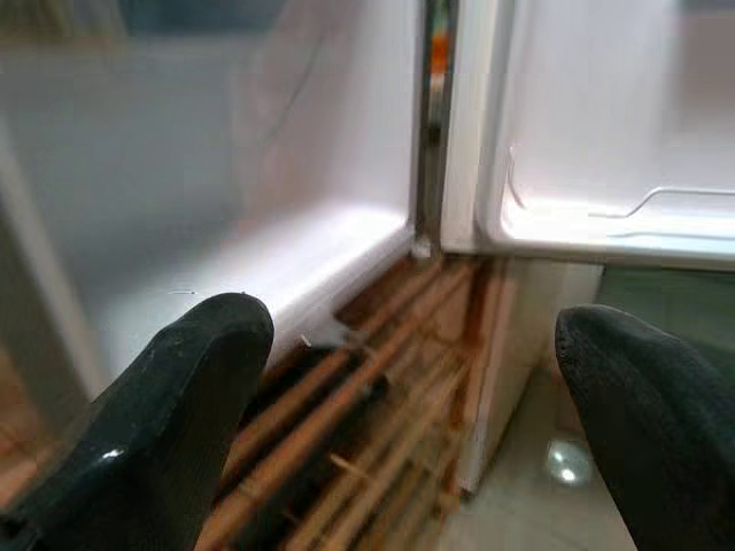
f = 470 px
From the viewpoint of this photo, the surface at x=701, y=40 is 38.4 centimetres away.
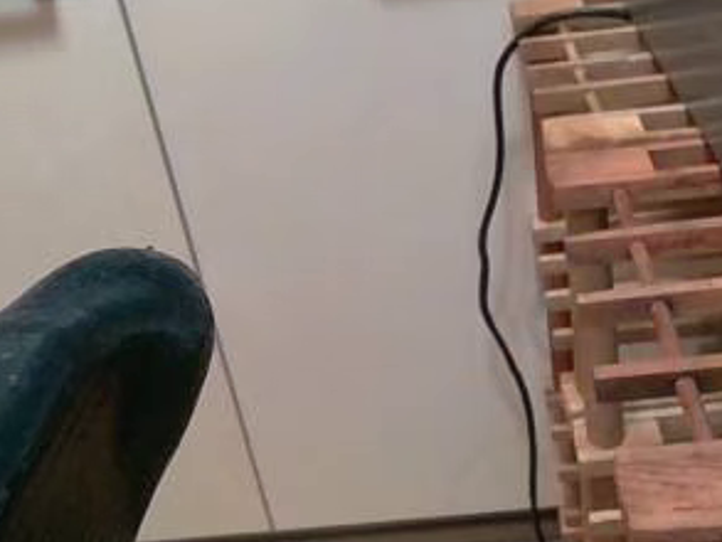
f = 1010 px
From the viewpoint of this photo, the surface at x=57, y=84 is 78.4 centimetres away.
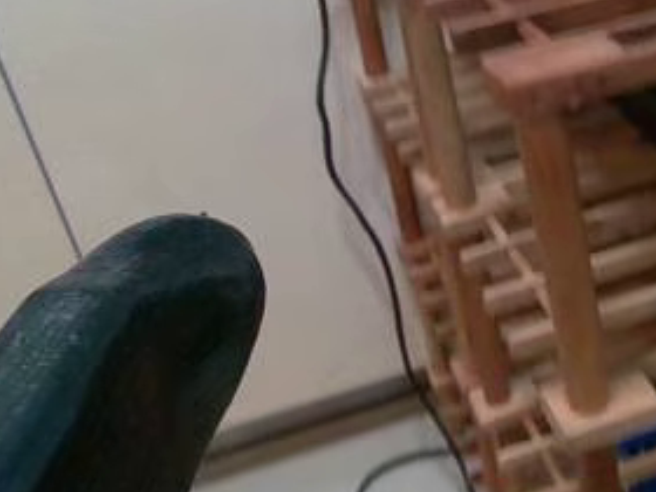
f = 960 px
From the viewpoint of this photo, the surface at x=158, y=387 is 8.2 centimetres away.
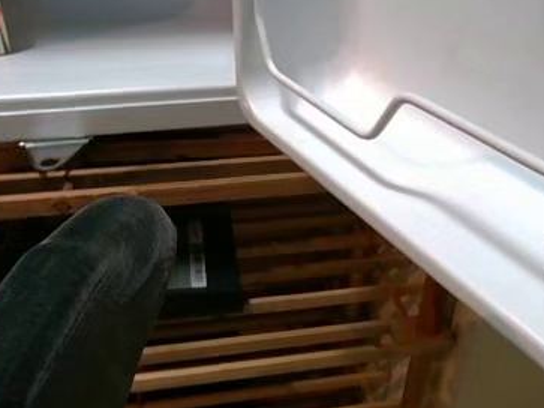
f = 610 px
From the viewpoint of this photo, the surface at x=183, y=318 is 55.2 centimetres away.
